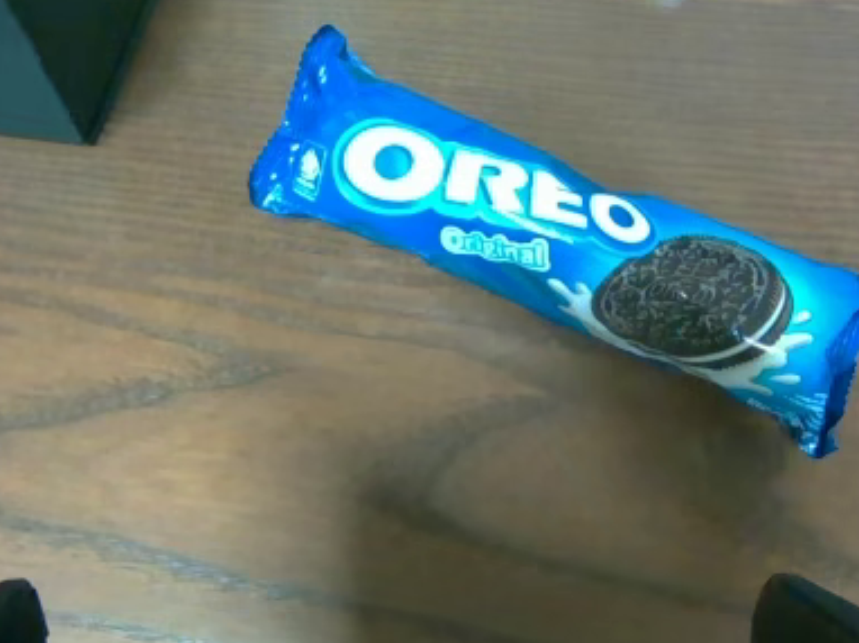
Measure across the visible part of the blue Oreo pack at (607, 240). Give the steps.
Physical size ≈ 16.9 cm
Endpoints: (291, 99), (857, 353)
Size in the image = √((857 - 291)² + (353 - 99)²) = 620 px
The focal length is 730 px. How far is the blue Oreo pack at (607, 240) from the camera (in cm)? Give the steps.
Distance = focal length · physical size / size in the image = 730 · 16.9 / 620 = 19.9 cm
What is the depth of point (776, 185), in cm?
24.8
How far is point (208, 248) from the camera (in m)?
0.24
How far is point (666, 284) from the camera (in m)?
0.19
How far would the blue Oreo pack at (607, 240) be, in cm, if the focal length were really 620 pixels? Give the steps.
Distance = focal length · physical size / size in the image = 620 · 16.9 / 620 = 16.9 cm
